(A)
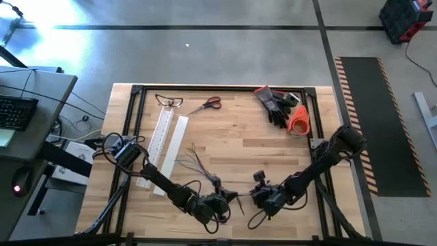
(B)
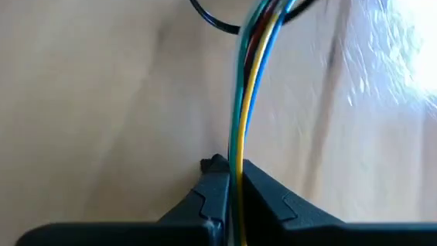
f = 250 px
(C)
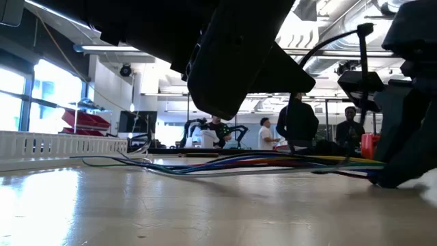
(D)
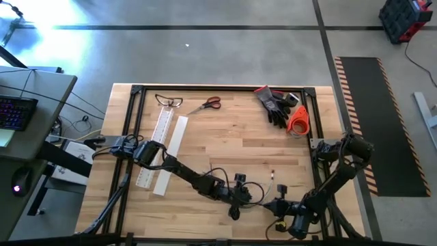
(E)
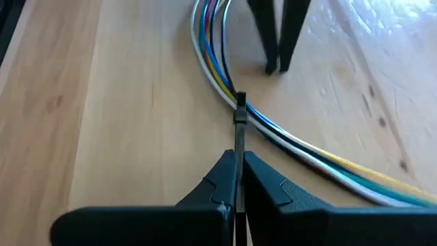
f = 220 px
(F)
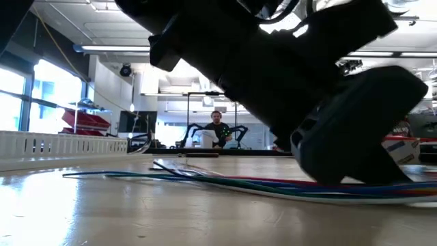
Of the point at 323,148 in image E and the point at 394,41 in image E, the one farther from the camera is the point at 394,41 in image E.
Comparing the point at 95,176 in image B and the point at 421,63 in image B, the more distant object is the point at 421,63 in image B.
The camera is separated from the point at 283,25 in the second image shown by 135 mm.
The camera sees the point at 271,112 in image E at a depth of 129 mm.
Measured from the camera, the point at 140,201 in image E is 104 mm away.
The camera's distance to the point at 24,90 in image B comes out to 82 mm.
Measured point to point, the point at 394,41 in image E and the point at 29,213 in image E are 244 mm apart.
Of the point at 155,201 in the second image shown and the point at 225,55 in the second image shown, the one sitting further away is the point at 225,55 in the second image shown.
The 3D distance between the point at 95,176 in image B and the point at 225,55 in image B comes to 75 mm.
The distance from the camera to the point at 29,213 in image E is 100 mm.
